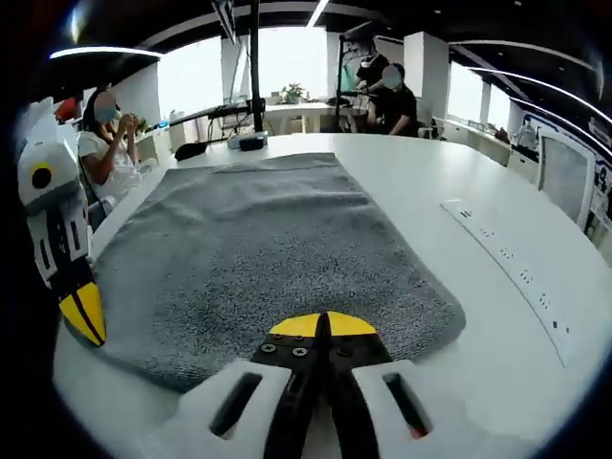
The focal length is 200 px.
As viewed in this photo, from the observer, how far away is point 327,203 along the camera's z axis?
0.234m

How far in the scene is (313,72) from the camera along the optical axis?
3406 millimetres

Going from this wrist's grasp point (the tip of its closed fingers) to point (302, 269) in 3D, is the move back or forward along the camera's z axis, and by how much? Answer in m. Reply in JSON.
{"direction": "forward", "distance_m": 0.025}

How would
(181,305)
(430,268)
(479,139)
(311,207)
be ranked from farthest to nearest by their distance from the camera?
1. (479,139)
2. (311,207)
3. (430,268)
4. (181,305)

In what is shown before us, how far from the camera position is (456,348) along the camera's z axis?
9.1 cm

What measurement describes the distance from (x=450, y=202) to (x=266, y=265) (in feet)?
0.869

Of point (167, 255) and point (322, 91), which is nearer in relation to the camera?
point (167, 255)

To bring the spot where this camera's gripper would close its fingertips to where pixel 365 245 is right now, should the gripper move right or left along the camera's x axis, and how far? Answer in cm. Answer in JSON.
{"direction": "right", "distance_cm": 3.1}

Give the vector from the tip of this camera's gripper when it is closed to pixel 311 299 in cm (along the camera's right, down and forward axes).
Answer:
(-1.5, -0.4, 0.1)

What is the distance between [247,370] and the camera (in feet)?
0.172

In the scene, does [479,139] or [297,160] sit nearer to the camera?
[297,160]

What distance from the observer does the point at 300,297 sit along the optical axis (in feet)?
0.430

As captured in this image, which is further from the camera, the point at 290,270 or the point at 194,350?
the point at 290,270

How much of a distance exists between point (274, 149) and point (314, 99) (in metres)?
2.957

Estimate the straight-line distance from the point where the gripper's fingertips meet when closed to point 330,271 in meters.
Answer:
0.030

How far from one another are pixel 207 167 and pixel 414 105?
6.602 ft

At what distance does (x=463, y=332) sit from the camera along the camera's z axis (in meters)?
0.100

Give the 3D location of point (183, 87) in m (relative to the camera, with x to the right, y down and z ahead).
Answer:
(-2.865, -2.909, 2.880)

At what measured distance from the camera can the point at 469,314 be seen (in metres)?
0.111

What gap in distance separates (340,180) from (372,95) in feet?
6.136

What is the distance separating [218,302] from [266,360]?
0.080 m

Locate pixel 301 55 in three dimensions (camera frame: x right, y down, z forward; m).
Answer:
(-0.322, -3.518, 3.175)

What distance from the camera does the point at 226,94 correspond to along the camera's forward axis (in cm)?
331.4

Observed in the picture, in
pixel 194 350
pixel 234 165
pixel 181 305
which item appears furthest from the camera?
pixel 234 165

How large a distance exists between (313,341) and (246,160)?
1.280 ft

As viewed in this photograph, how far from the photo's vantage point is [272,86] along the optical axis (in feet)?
11.502

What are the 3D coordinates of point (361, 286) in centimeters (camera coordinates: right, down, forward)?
(3.2, 4.5, 13.6)
